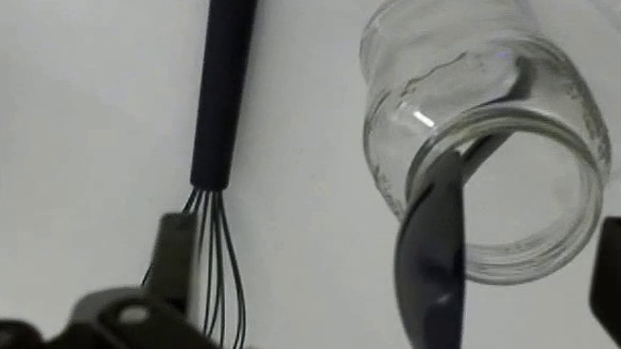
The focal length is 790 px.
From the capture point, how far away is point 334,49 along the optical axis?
0.421 meters

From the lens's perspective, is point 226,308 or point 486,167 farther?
point 226,308

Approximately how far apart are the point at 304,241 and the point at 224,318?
7.4 centimetres

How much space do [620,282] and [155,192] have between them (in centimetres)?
34.4

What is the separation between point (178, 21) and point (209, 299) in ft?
0.577

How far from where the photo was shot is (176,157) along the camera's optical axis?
0.456m

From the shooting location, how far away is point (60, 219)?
0.480 m

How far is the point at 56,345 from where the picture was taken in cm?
11.6

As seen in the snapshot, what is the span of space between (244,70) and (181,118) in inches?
2.08

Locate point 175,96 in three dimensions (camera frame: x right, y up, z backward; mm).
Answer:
(-77, 44, -439)

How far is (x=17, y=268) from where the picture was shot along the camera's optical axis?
498 millimetres

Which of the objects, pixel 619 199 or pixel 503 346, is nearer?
pixel 619 199

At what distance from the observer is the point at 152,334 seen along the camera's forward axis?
111mm

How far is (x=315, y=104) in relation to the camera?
1.428 ft

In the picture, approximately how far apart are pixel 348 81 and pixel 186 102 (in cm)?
9.2

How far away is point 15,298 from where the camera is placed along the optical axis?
509 mm

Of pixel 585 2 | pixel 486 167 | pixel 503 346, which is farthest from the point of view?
pixel 503 346

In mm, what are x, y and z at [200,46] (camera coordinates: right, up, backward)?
(-60, 70, -424)

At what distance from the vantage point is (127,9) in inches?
16.44

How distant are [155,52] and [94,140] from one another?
6.8 cm

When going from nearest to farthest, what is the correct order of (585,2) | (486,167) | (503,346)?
(585,2), (486,167), (503,346)

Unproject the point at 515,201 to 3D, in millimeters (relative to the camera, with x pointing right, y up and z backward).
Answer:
(115, -15, -452)

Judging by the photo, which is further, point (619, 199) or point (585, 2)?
point (619, 199)
